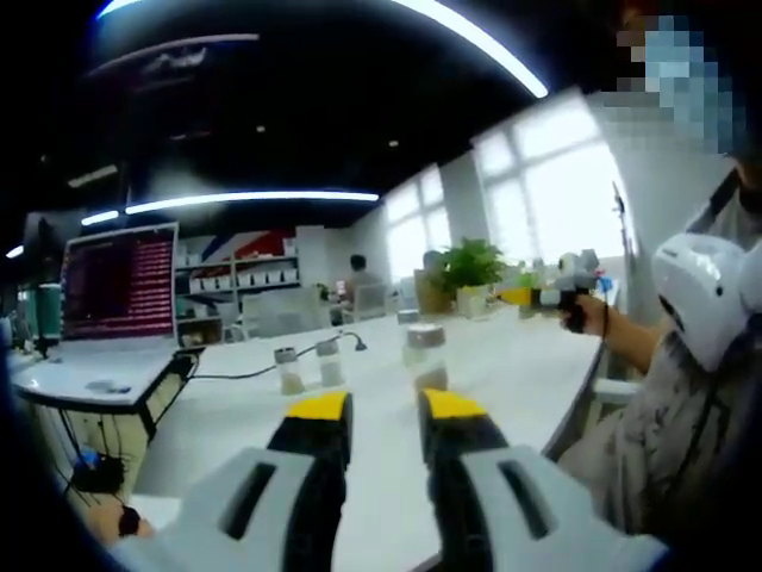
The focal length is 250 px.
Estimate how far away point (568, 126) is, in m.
1.675
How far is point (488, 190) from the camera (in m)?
2.757
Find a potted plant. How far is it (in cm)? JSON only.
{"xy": [472, 268], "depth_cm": 112.2}
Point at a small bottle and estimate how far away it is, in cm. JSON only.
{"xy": [287, 358], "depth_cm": 43.0}
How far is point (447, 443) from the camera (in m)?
0.070
